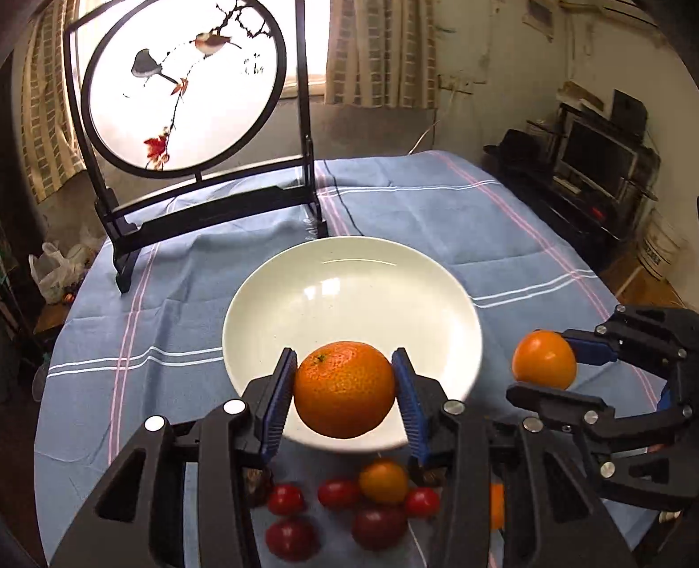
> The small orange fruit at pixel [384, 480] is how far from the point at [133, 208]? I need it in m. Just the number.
0.470
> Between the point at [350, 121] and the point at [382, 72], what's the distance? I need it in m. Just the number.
0.283
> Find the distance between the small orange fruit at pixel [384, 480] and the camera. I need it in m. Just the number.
0.156
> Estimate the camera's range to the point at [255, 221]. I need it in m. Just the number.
0.442
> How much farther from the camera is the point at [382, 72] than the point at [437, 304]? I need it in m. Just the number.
0.410
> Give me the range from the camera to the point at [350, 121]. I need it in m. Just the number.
0.966
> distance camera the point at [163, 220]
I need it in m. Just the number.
0.356
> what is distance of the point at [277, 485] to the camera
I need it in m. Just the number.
0.160
